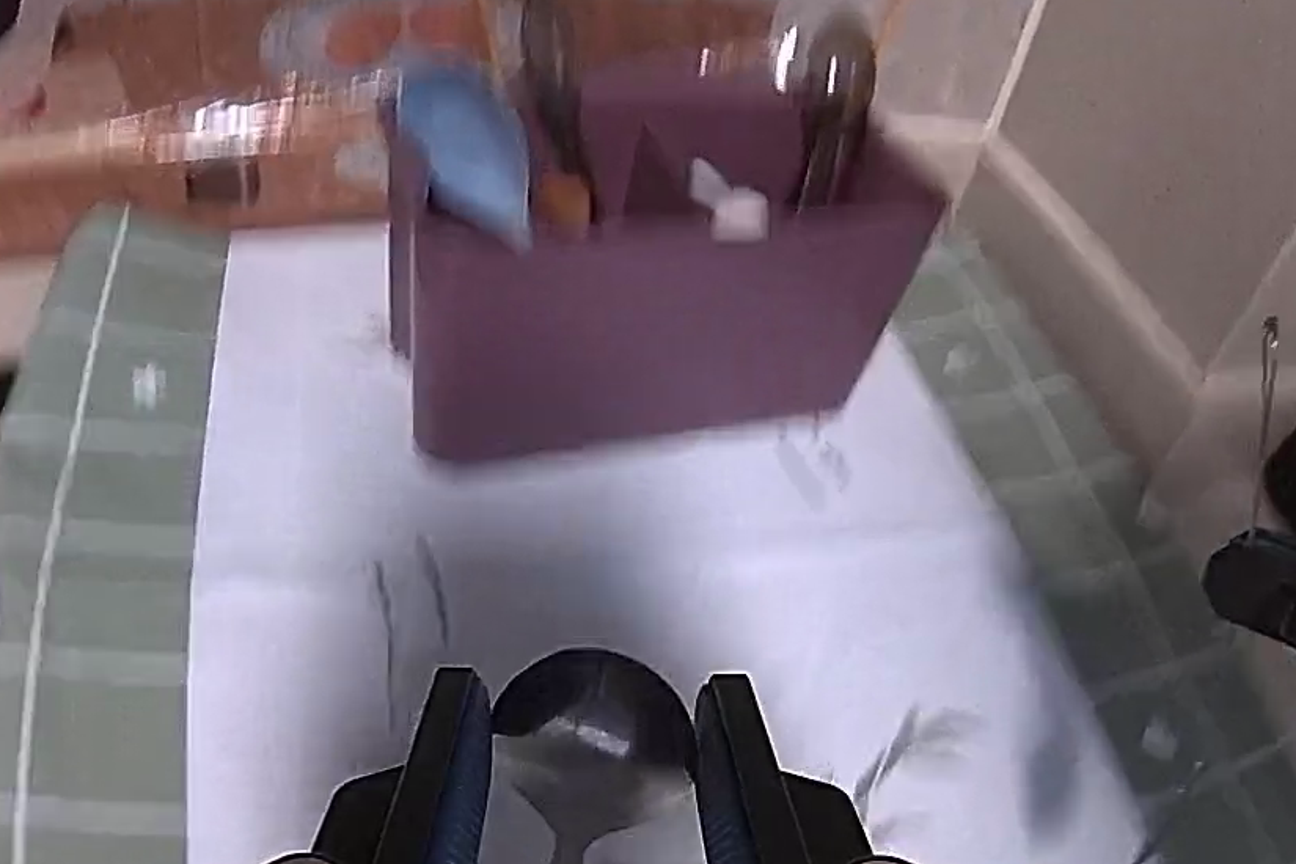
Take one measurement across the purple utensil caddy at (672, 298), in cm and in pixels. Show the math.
True span ≈ 13.6 cm
Endpoints: (639, 68), (691, 429)
Span in pixels = √((691 - 639)² + (429 - 68)²) = 365 px
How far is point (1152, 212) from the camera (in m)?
0.38
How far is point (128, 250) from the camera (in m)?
0.37
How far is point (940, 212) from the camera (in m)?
0.31
